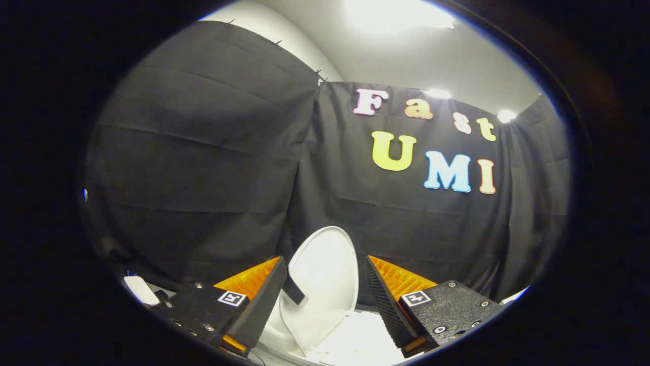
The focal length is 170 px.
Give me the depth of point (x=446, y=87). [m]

The camera is 1.769m from point (x=446, y=87).

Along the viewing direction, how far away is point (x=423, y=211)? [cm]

It's about 98.3cm away.

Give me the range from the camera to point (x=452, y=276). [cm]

Somewhere near 80.9cm.

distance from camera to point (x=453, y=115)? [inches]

About 39.5in from the camera.

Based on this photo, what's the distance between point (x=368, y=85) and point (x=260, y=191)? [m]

roughly 1.393m

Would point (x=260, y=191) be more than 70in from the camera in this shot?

no

